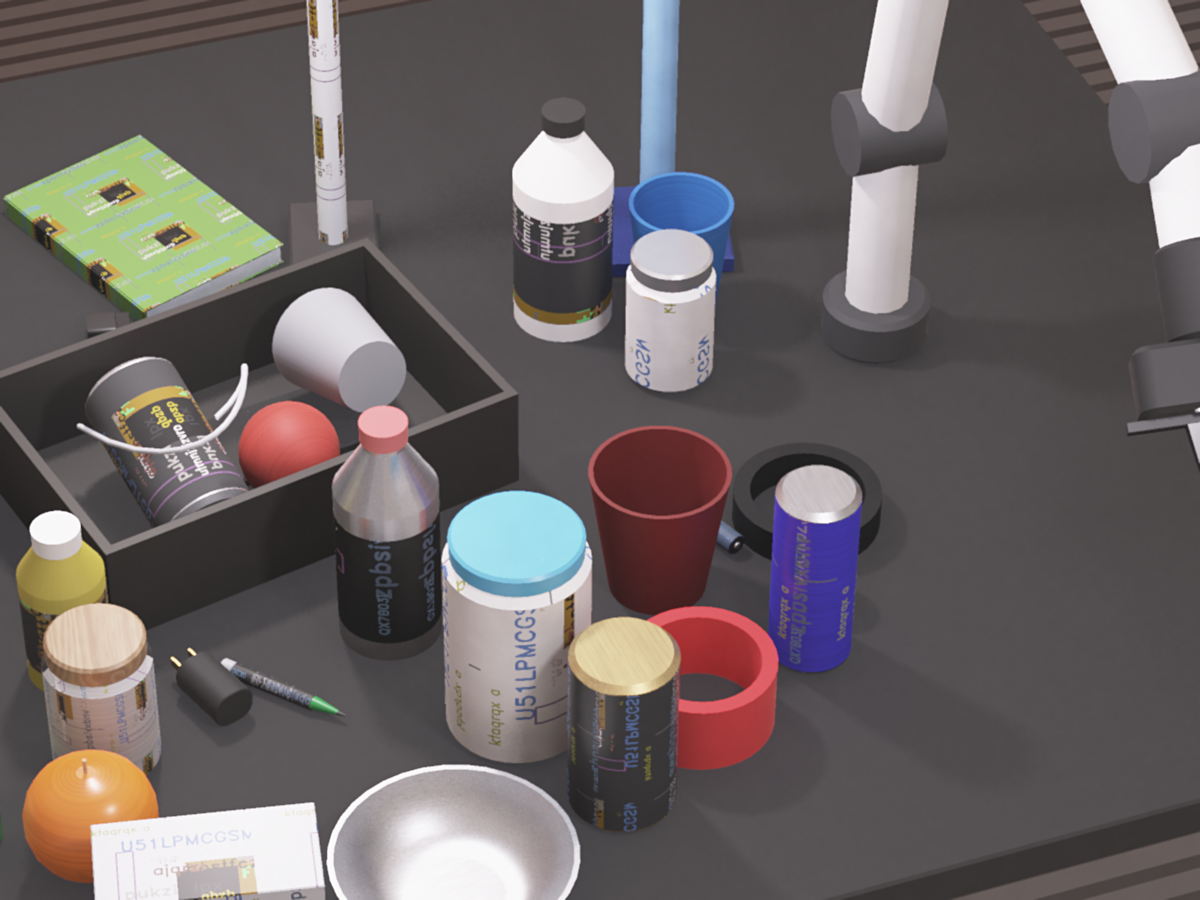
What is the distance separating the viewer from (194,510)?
2319 mm

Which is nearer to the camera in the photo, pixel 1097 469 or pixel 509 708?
pixel 509 708

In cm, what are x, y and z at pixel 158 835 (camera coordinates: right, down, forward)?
(-25.2, 22.0, 207.7)

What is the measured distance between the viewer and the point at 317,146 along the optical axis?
2.556 meters

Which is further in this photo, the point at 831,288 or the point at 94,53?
the point at 94,53

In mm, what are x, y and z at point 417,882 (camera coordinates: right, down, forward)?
(-108, 255, 2150)

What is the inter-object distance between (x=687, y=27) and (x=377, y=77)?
25.0 cm

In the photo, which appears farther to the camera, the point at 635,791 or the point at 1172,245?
the point at 635,791

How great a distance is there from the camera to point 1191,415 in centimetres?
201.2

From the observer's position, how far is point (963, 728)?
225.9cm

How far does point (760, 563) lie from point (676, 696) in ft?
0.827

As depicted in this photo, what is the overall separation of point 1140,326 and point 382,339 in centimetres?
54.8

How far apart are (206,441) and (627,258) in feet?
1.386

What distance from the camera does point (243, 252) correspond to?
259.8 cm

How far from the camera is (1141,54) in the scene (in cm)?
203.7

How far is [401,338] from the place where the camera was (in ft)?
8.225

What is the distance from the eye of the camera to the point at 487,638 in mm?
2161
